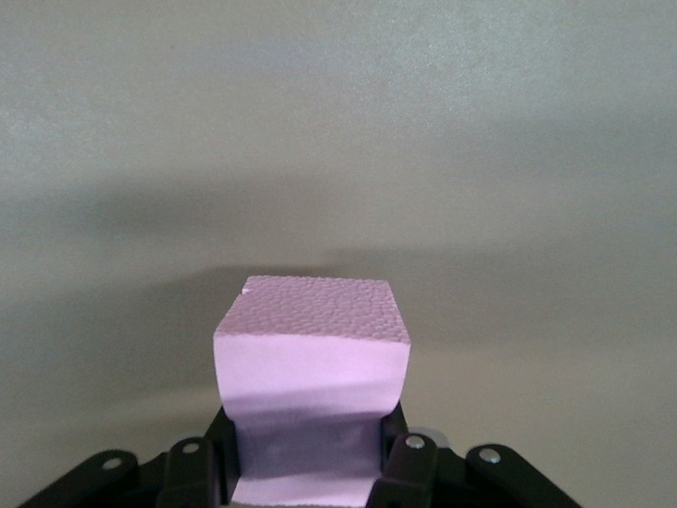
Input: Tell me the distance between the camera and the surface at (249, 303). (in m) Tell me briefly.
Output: 0.139 metres from the camera.
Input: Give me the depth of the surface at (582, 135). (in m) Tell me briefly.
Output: Roughly 0.221 metres.
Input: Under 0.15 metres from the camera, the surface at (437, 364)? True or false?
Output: false
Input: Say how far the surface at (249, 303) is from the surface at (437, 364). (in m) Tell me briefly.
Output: Estimated: 0.156 metres.
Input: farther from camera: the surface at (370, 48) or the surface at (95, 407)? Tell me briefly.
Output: The surface at (95, 407) sits farther back.
